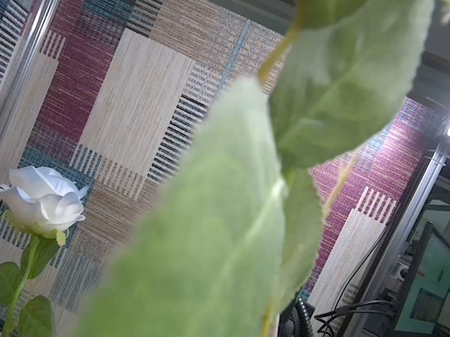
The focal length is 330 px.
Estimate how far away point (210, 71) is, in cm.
79.8
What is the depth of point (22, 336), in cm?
27.1
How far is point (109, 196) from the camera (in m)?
0.848
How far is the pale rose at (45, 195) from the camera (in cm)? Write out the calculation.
Real span ≈ 5.4 cm
Edges: (27, 230), (57, 172)
Span in pixels = √((57 - 27)² + (230 - 172)²) = 65 px
Depth = focal length × real span / span in pixels = 330 × 5.4 / 65 = 27.4 cm
